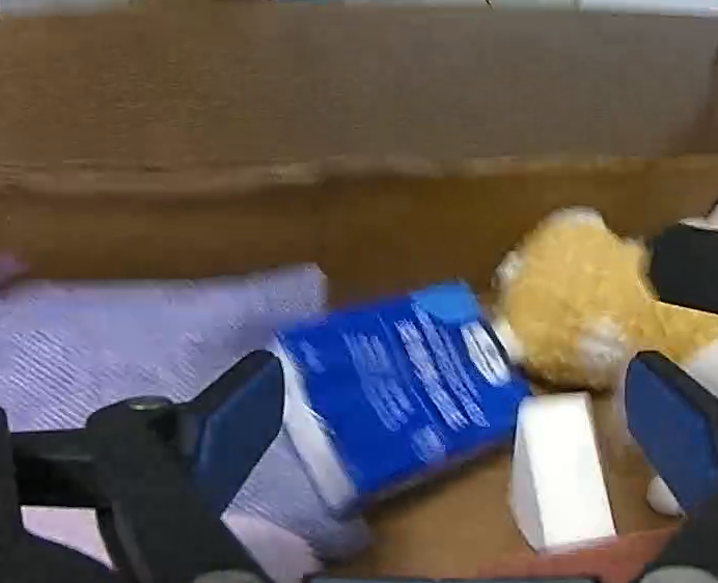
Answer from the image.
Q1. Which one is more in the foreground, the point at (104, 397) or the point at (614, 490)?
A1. That would be the point at (104, 397).

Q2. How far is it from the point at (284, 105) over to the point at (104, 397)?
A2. Somewhere around 216 mm.

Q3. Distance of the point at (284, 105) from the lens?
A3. 381 mm from the camera.

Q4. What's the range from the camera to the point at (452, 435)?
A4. It's about 221 mm away.

